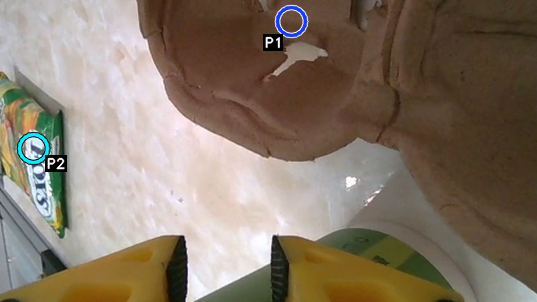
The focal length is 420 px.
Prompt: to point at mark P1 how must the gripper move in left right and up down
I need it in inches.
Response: 1.0 in to the right and 1.0 in up.

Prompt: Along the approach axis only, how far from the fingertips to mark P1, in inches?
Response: Estimated 4.1 in.

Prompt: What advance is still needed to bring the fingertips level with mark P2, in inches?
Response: 10.6 in along the approach axis.

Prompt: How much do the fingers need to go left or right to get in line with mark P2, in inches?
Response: 7.4 in to the left, approximately.

